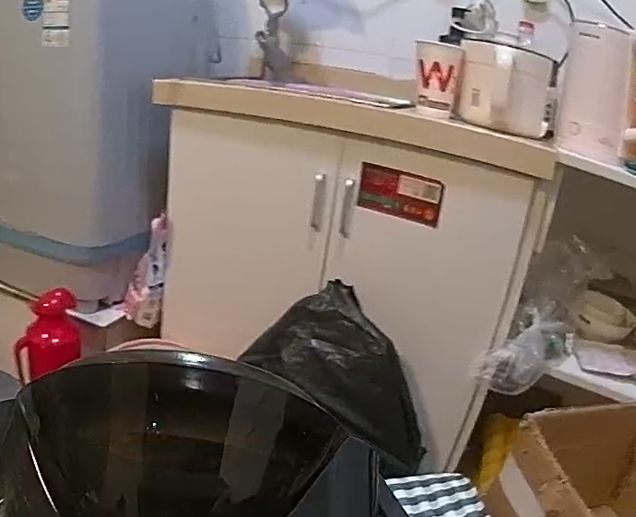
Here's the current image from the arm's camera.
The additional distance from the camera to point [136, 282], beyond point [516, 217], is 291mm.
Point [229, 21] appears at a camera distance of 1374mm.
Of point [525, 367] and point [239, 323], the more distant from the viewpoint is point [239, 323].
Seen from the camera, of point [215, 430] and point [261, 288] the further one is point [261, 288].
The vector from point [261, 288] to point [516, 217] has a length of 504mm.
In the real scene, point [136, 282] and point [215, 430] are separated by 1173mm, point to point.
The straight-line distance between point [239, 323] and point [525, 367] is 575mm.
